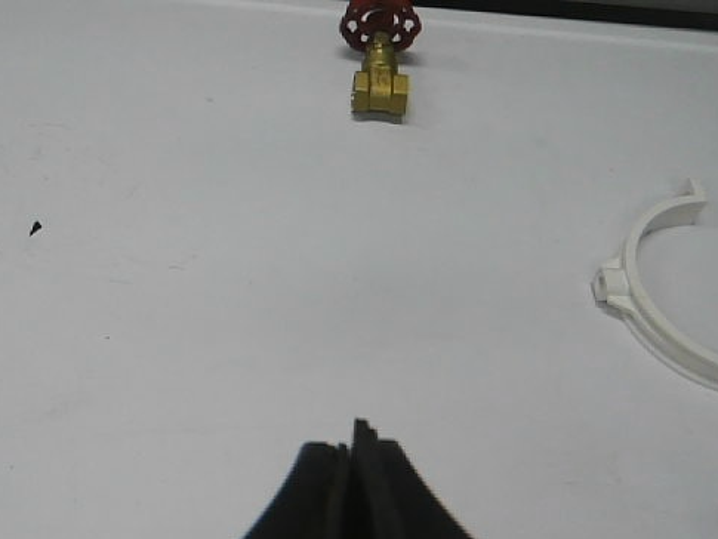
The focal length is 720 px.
the brass valve at pixel (381, 89) span across - 29 mm
the brass valve at pixel (381, 89) depth estimate - 449 mm
